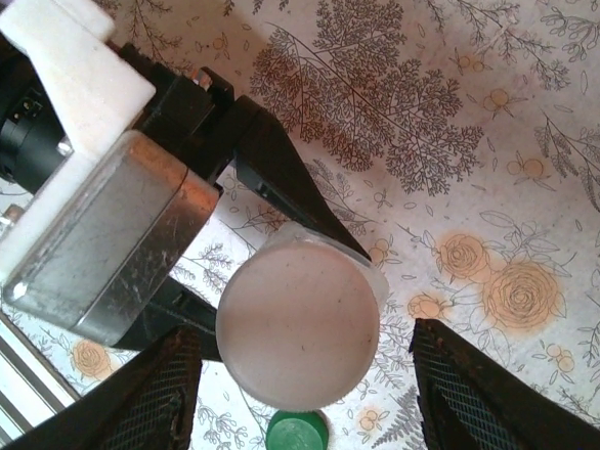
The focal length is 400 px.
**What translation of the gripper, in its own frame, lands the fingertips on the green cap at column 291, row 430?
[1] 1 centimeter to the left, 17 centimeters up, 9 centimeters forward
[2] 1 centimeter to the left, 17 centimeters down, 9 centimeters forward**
2

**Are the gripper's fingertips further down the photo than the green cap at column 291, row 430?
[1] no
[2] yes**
1

